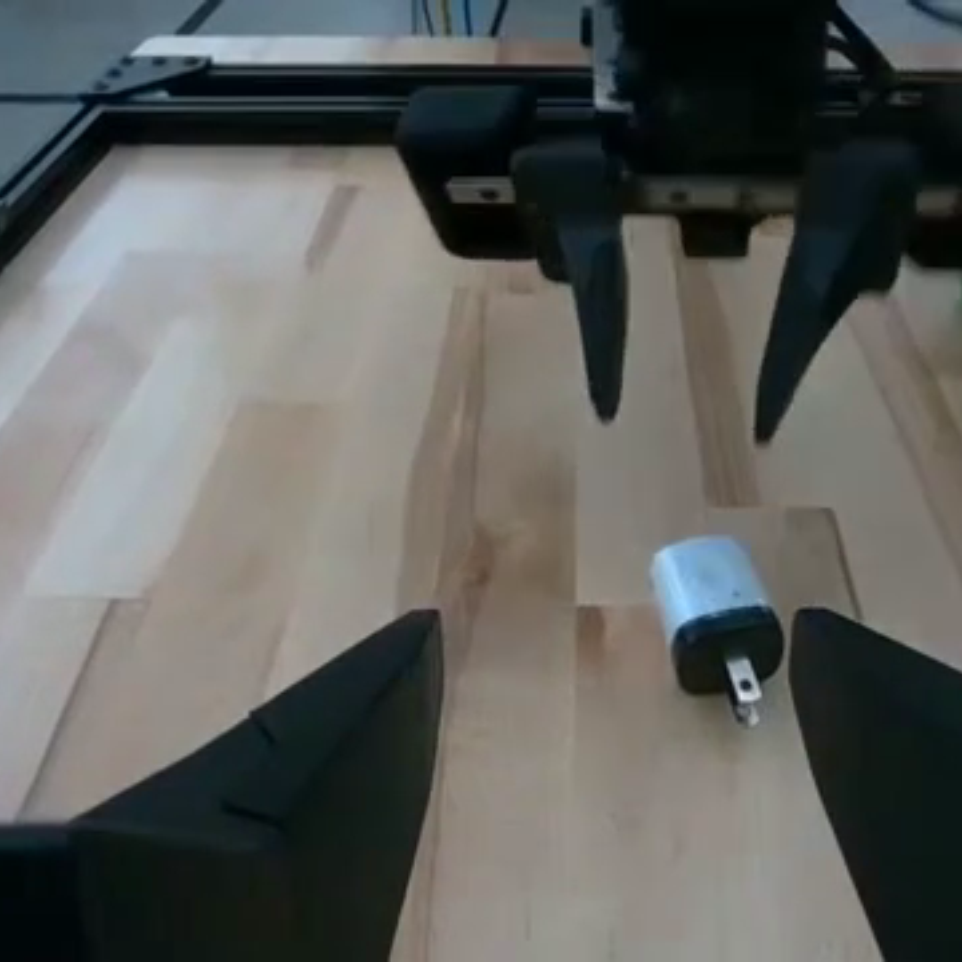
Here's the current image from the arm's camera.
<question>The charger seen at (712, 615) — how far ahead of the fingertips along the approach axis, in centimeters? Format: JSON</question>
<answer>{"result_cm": 10.7}</answer>
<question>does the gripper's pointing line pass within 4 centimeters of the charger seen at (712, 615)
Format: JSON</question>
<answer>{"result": false}</answer>
